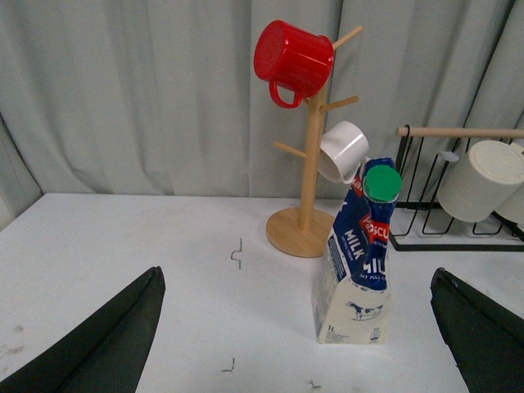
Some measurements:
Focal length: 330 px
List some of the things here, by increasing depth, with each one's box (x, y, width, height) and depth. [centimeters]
1. milk carton: [312, 158, 89, 186], 31.4 cm
2. red mug: [254, 20, 80, 88], 34.5 cm
3. white cup: [437, 140, 87, 83], 41.4 cm
4. white cup: [318, 121, 51, 63], 46.5 cm
5. wooden mug tree: [266, 26, 97, 231], 52.4 cm
6. black dish rack: [389, 125, 135, 127], 56.5 cm

